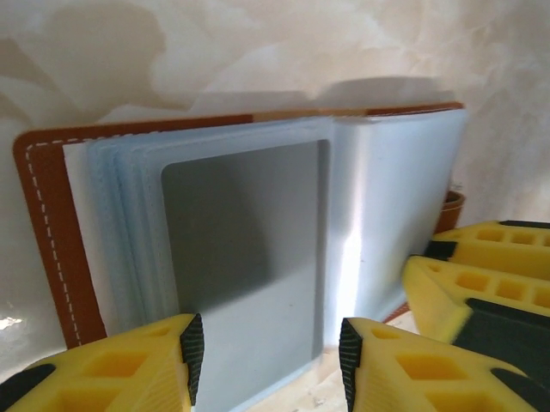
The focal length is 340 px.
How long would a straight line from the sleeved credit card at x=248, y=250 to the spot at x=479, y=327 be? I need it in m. It comes to 0.081 meters.
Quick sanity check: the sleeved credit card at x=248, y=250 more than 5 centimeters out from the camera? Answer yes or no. Yes
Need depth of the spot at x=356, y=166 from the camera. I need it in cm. Maybe 11.0 centimeters.
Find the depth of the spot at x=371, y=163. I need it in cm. I'd estimate 11.0 centimeters.
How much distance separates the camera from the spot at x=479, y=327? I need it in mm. About 111 millimeters.
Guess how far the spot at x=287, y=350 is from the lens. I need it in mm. I'd say 123 millimeters.
